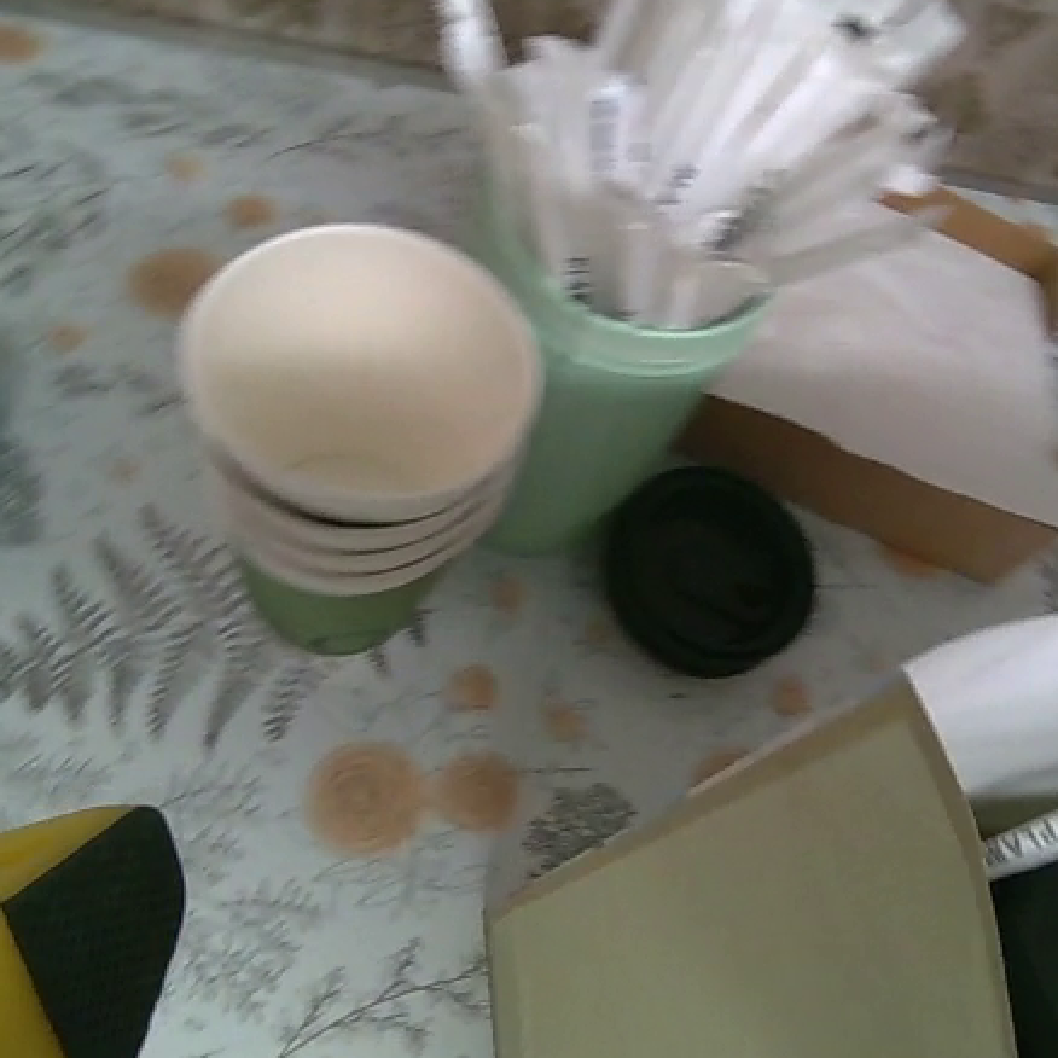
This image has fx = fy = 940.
[INFO] the black lid @ 708,561 width across (cm): 8.8
[INFO] range to the black lid @ 708,561 (cm): 41.1
[INFO] depth of the brown cardboard cup carrier @ 960,535 (cm): 44.8
